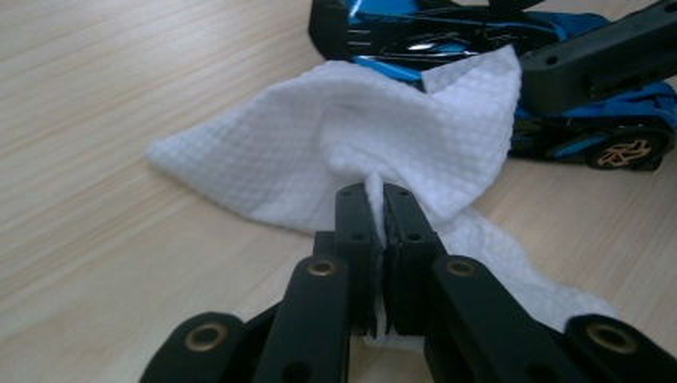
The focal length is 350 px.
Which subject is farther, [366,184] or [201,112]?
[201,112]

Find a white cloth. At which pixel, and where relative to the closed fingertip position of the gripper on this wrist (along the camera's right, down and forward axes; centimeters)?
(352, 136), offset (-0.6, -2.2, -2.0)

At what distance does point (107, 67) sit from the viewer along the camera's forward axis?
14.4 cm

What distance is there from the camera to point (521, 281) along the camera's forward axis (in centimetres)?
9.4

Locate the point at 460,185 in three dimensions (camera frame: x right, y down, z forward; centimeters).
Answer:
(3.3, -0.2, 9.4)

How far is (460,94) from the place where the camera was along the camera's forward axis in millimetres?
93

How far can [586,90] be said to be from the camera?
0.328 feet

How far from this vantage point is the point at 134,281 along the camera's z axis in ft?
0.34

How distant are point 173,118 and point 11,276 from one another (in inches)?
2.78

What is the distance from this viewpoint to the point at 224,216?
11.3cm

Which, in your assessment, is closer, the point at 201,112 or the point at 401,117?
the point at 401,117

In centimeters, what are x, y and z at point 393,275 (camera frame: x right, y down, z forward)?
(1.1, 1.7, 7.2)

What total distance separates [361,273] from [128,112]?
117mm

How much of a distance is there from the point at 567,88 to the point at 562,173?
4.9 centimetres

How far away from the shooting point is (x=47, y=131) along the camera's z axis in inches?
4.99

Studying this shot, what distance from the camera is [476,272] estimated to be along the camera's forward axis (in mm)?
66

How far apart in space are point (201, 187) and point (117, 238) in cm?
3.2

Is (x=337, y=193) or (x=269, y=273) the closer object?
(x=337, y=193)
